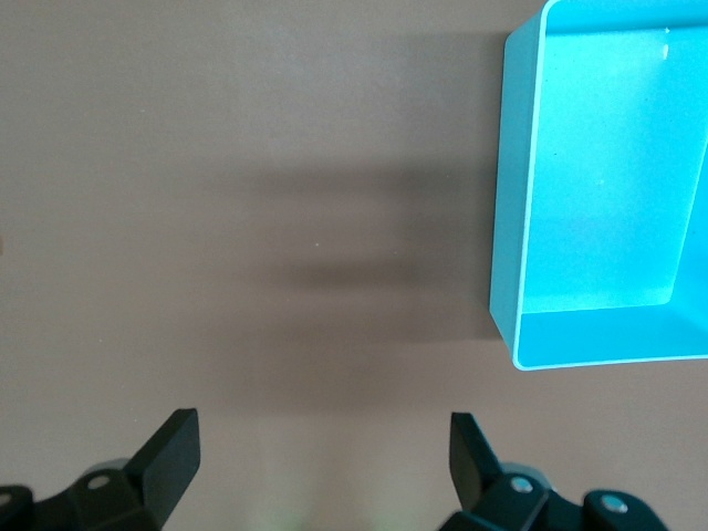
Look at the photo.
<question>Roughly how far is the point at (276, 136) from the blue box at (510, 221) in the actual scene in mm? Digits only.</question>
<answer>247</answer>
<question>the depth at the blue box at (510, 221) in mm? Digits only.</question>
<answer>412</answer>
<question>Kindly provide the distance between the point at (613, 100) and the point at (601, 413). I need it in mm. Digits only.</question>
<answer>391</answer>
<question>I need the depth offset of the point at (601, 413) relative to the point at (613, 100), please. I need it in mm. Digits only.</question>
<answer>130</answer>
